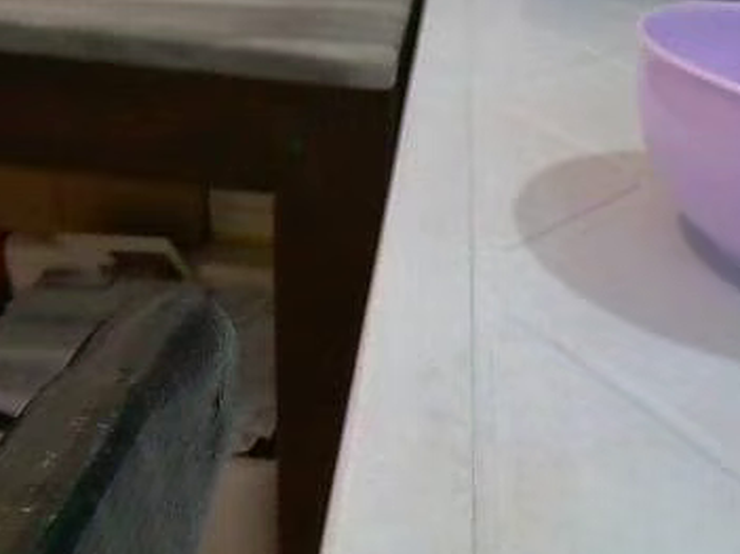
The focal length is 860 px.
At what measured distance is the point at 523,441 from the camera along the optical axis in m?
0.188

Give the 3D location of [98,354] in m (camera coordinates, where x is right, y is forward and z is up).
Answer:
(-0.025, 0.084, -0.007)

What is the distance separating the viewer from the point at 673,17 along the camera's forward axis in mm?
279

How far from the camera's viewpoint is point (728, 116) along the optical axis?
206 millimetres

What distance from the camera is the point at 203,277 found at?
3.278 feet

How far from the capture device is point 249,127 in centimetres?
44.6

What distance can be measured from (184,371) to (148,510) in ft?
0.047

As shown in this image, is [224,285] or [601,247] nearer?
[601,247]

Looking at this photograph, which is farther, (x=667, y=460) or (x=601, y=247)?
(x=601, y=247)

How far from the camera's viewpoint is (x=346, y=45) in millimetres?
423

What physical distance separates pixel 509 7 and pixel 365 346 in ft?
1.210

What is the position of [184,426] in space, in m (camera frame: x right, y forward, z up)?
(-0.017, 0.083, -0.014)

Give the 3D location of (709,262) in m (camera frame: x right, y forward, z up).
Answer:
(0.108, 0.263, 0.005)

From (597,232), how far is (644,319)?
0.163 ft

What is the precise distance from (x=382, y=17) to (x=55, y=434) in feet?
1.414

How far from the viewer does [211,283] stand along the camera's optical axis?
3.250 feet

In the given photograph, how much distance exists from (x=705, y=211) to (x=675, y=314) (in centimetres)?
3.1

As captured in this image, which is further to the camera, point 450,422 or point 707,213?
point 707,213

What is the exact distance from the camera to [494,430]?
191mm

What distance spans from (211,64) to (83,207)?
639 millimetres

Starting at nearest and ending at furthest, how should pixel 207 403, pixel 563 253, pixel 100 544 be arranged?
1. pixel 100 544
2. pixel 207 403
3. pixel 563 253

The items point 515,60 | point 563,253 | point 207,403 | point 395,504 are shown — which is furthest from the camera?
point 515,60

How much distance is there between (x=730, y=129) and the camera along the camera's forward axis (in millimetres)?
207
